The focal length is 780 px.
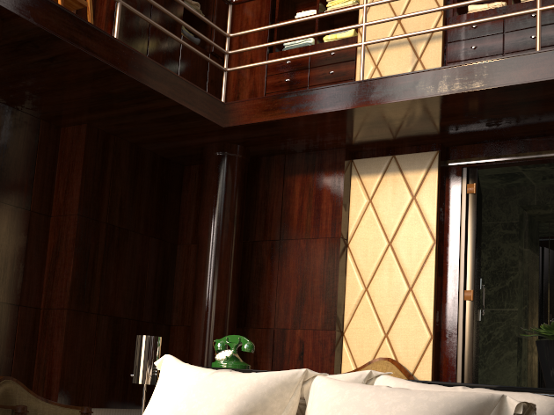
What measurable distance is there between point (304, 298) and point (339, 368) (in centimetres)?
51

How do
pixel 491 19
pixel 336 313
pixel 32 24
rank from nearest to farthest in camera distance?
1. pixel 32 24
2. pixel 491 19
3. pixel 336 313

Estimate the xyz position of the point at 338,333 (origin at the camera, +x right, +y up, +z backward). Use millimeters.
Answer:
(399, -815, -5028)

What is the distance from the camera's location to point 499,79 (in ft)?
13.6

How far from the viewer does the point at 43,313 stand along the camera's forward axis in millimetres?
4891

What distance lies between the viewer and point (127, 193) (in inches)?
211

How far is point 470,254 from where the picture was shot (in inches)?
195

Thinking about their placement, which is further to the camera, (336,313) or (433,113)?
(336,313)

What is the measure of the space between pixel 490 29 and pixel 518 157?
863 mm

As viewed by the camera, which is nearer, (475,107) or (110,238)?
(475,107)

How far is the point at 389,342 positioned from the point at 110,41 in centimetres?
247

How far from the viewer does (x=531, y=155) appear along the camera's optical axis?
484 centimetres

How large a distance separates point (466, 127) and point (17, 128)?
2761mm

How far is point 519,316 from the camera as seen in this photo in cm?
614

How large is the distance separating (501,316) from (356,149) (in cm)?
194

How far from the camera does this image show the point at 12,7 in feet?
11.7

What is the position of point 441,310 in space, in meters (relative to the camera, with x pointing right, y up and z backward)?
(1.03, -0.65, -4.91)

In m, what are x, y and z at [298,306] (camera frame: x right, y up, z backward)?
(0.14, -0.66, -5.17)

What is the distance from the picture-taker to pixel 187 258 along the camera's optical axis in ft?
18.8

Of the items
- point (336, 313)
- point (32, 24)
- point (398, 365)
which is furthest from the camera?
point (336, 313)

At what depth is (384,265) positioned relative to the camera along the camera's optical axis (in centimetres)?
503

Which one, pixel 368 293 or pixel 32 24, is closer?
pixel 32 24

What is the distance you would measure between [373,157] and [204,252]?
1.29 metres
